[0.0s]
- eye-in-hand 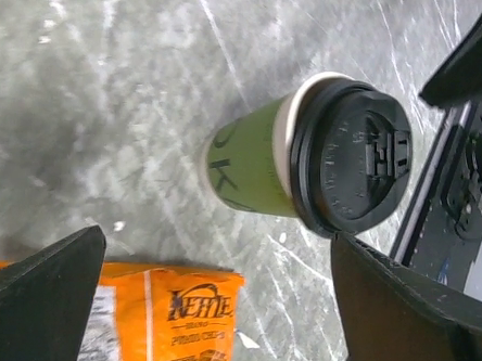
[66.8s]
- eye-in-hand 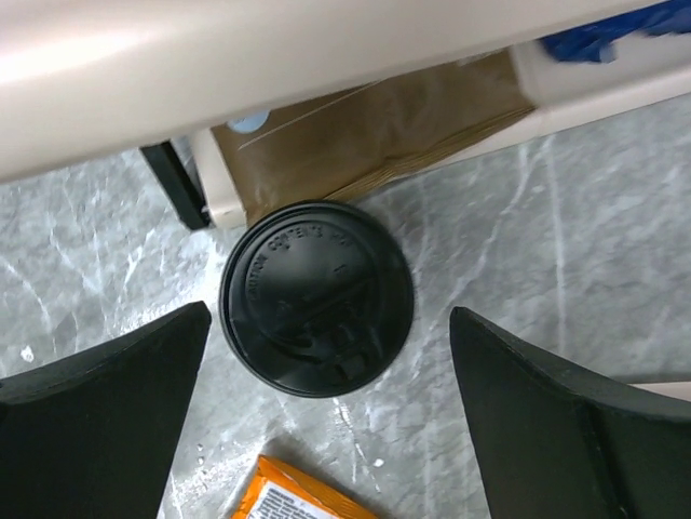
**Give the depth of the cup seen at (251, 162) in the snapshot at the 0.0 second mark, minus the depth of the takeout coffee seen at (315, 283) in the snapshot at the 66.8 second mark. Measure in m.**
0.065m.

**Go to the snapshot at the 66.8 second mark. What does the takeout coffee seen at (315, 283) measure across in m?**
0.087m.

